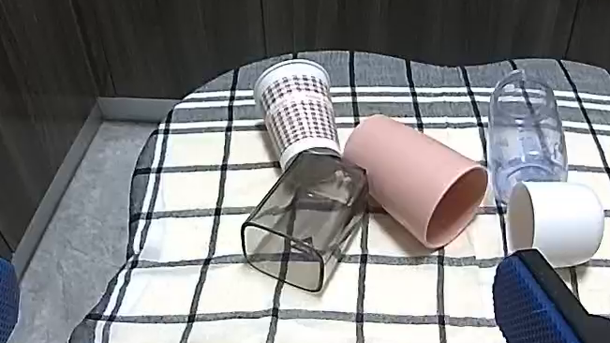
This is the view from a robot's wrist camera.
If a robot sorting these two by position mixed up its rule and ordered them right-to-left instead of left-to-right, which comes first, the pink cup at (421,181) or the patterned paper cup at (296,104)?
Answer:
the pink cup
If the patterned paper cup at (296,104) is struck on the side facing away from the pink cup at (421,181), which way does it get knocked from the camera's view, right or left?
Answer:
right
